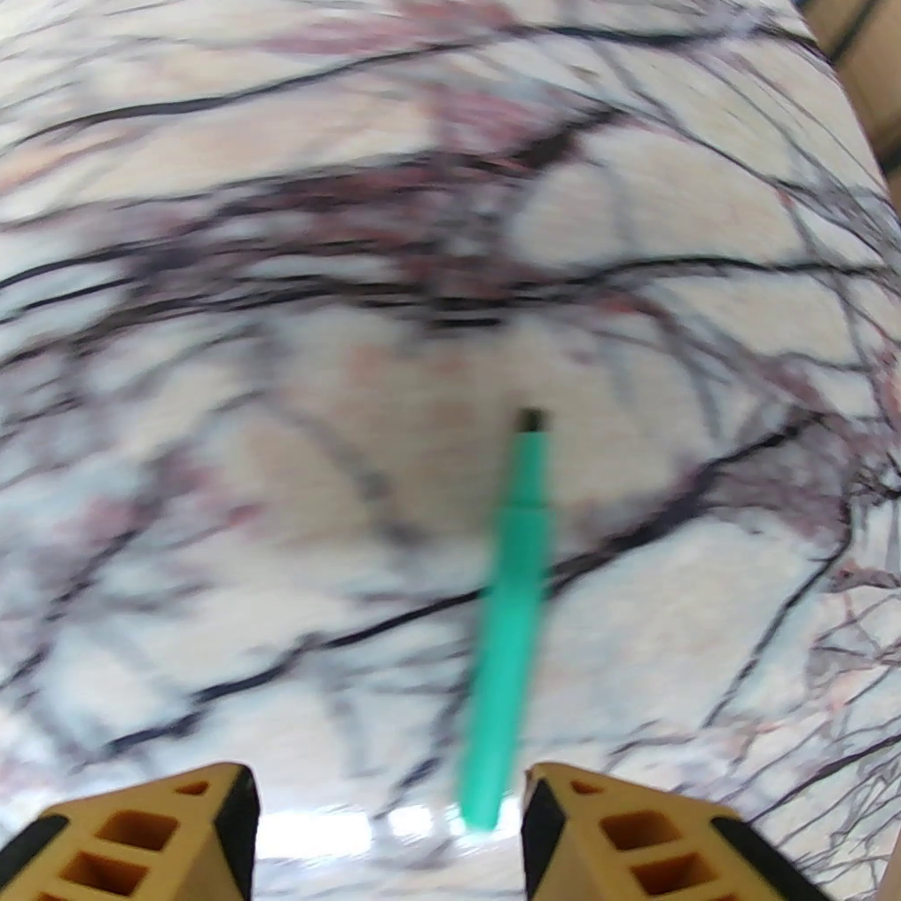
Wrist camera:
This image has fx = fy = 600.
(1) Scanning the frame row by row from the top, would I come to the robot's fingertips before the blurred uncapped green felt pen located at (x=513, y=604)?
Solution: No.
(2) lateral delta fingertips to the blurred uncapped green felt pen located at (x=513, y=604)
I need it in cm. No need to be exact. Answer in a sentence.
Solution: The arm's lateral step to align the jaws with the blurred uncapped green felt pen located at (x=513, y=604) is 3 centimeters to the right.
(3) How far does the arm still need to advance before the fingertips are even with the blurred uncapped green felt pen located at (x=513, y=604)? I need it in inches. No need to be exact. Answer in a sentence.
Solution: The gripper's remaining advance to be level with the blurred uncapped green felt pen located at (x=513, y=604) is 2 inches.
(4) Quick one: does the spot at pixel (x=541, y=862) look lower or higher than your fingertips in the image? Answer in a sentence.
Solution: The spot at pixel (x=541, y=862) is lower in the image.
